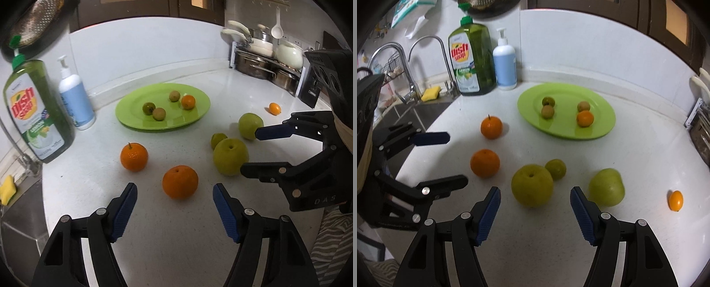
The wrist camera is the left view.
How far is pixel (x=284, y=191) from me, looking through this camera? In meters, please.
0.078m
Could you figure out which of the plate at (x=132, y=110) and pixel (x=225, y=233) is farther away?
the plate at (x=132, y=110)
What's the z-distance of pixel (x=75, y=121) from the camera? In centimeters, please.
24.8cm
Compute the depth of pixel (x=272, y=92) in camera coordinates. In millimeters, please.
421mm
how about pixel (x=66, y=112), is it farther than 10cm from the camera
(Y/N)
Y
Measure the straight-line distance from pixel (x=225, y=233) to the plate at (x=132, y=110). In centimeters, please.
29.7cm
